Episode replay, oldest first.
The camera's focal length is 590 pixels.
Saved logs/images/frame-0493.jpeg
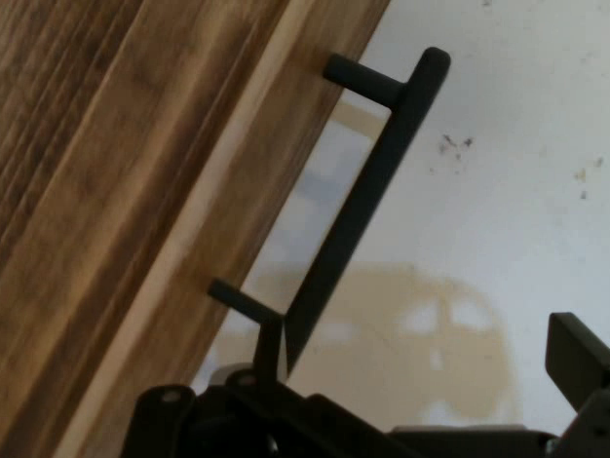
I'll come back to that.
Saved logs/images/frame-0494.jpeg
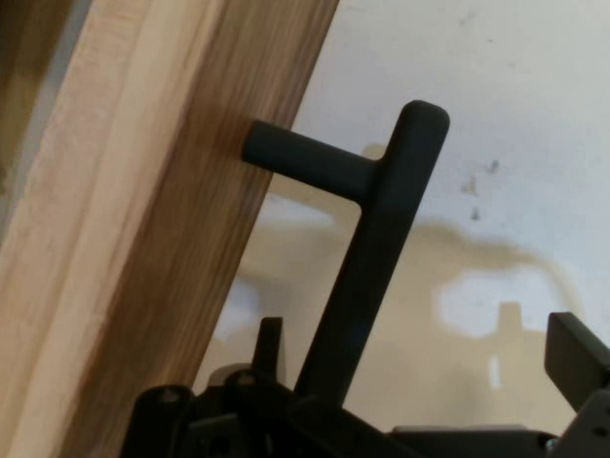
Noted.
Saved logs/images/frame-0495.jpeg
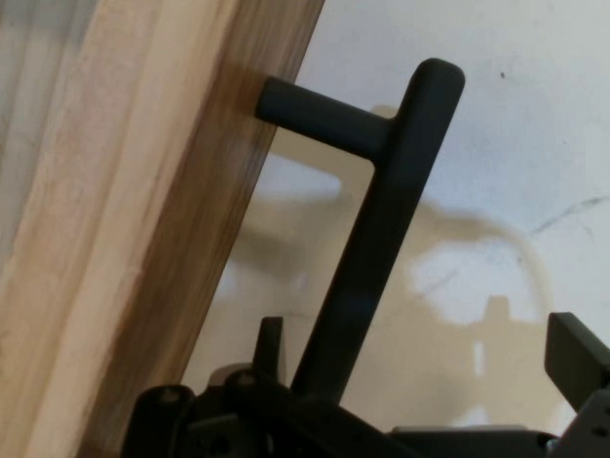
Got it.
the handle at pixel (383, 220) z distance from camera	17.1 centimeters
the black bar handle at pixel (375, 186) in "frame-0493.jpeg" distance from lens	27.4 centimeters
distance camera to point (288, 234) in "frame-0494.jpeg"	24.1 centimeters
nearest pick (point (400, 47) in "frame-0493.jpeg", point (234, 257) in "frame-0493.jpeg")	Point (234, 257) in "frame-0493.jpeg"
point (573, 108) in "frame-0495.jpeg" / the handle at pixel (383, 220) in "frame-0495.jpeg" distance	11.3 centimeters
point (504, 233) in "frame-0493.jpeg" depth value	33.3 centimeters
